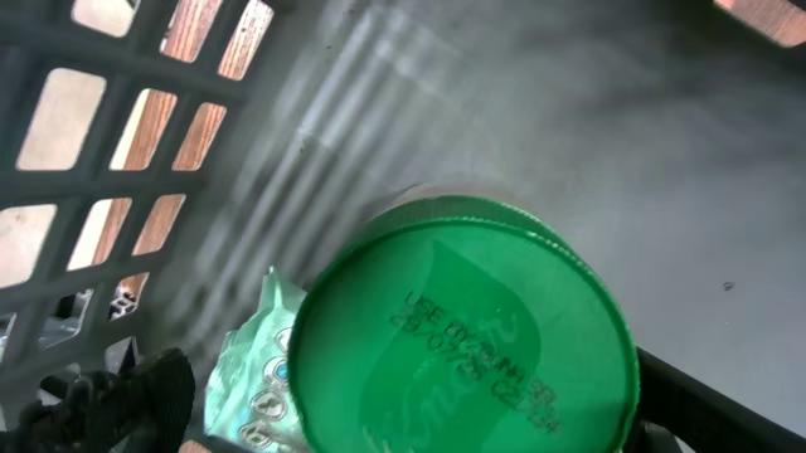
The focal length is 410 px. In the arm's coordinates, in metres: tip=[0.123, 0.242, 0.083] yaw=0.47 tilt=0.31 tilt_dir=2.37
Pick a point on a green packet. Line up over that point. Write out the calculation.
Green packet: pixel (249, 409)
Where the gripper would land: (400, 371)
Gap right in the image ~ -0.062 m
Gap up in the image ~ -0.044 m
Image right, in the arm's axes = (cos(yaw), sin(yaw)) = (cos(0.47), sin(0.47)) = (0.892, 0.453)
Image up, in the arm's axes = (-sin(yaw), cos(yaw)) = (-0.453, 0.892)
Move = gap right * image right + gap up * image up = -0.062 * (0.892, 0.453) + (-0.044) * (-0.453, 0.892) = (-0.035, -0.067) m
New position = tip + move = (0.123, 0.242) + (-0.035, -0.067) = (0.088, 0.175) m
Length of the move = sqrt((-0.035)**2 + (-0.067)**2) = 0.076 m
Already lined up (within 0.02 m)? 0.076 >= 0.02, so no
